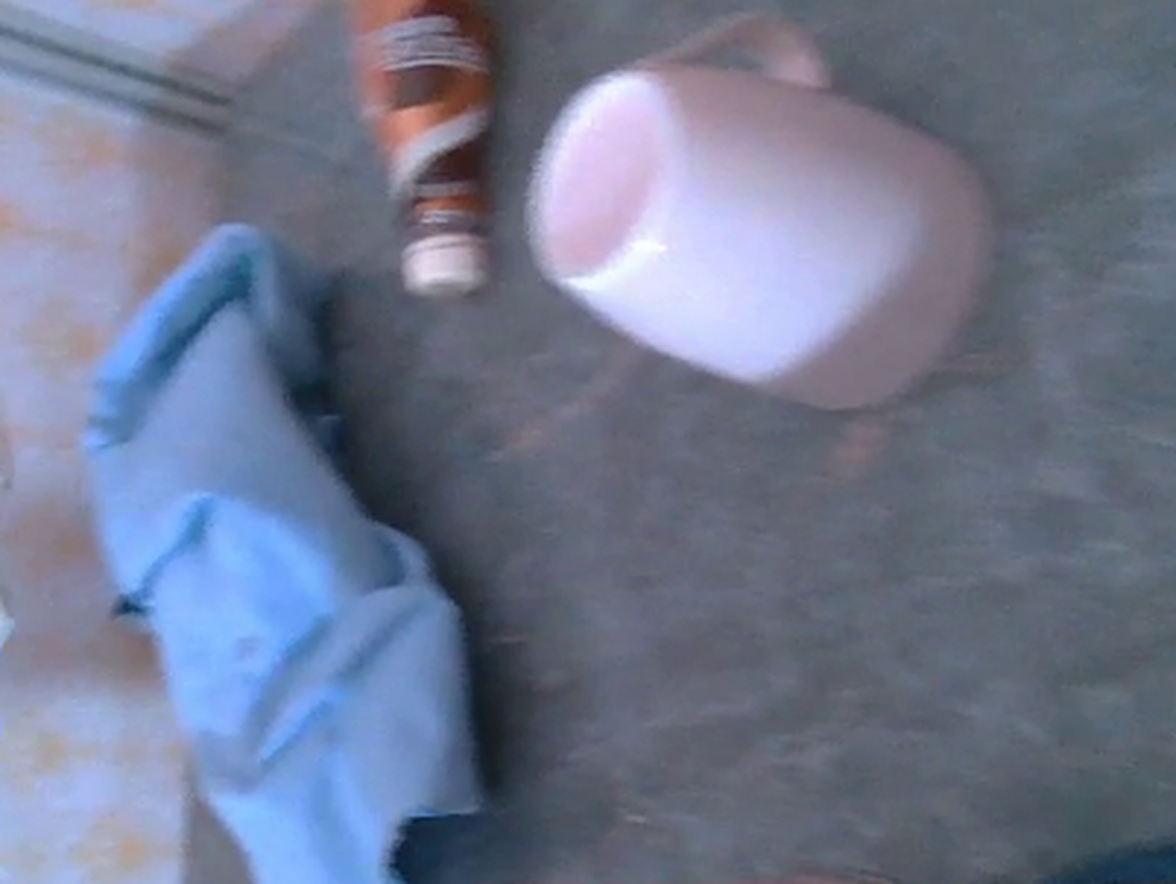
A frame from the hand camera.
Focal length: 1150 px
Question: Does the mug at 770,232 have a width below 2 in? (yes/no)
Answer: no

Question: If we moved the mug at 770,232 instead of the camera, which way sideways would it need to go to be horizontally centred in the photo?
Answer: left

